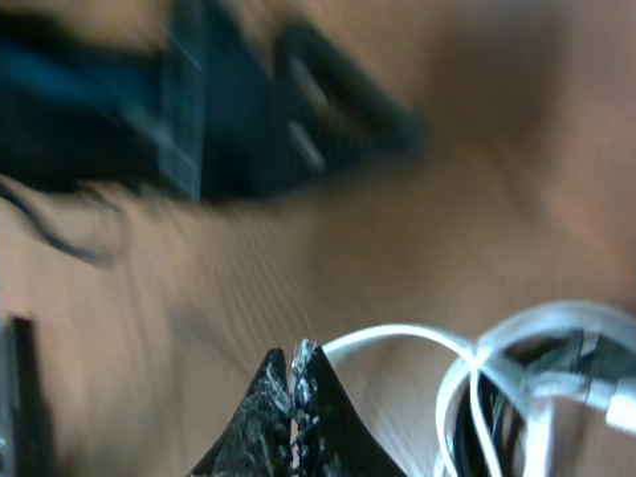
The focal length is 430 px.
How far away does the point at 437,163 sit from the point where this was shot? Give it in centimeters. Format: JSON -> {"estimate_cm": 26.6}
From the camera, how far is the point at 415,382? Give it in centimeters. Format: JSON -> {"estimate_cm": 22.6}
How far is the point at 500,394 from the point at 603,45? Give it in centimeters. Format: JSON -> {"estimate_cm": 19.4}
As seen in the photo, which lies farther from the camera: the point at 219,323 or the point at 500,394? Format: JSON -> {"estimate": "point at 219,323"}
